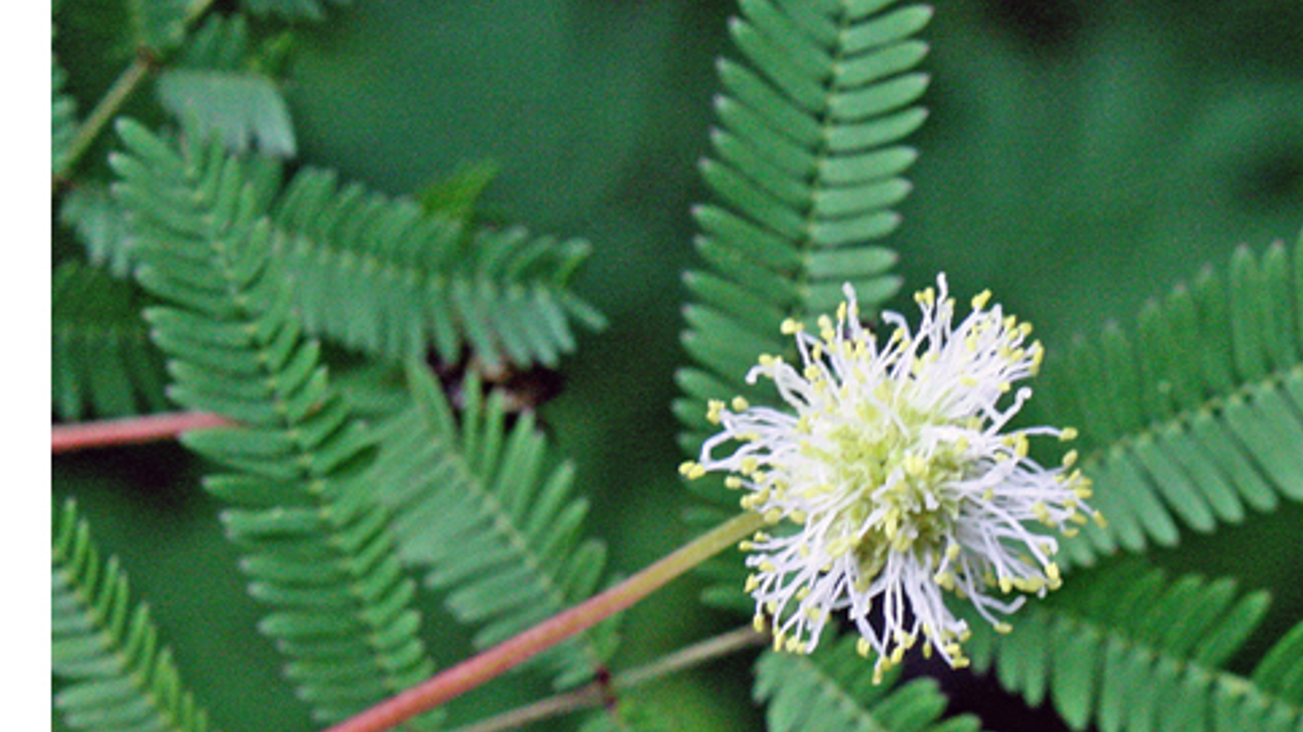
Could you tell me the width of the spherical flower cluster located at x=897, y=480? 1.7 cm or so.
Give the true size of the green leaflet located at x=275, y=429 along its longest axis. 2.9 cm.
Give me the depth of the plant branch located at x=437, y=690. Depth: 9.1 cm.
